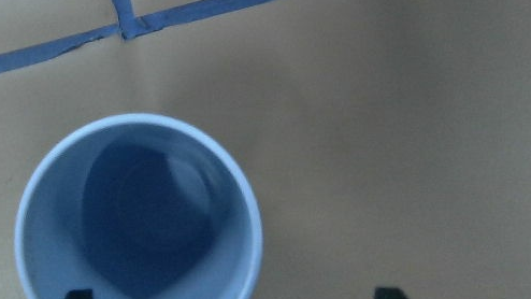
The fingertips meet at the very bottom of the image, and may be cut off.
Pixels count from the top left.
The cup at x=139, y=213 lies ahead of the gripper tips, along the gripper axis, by 3.8 in.
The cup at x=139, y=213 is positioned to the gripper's left.
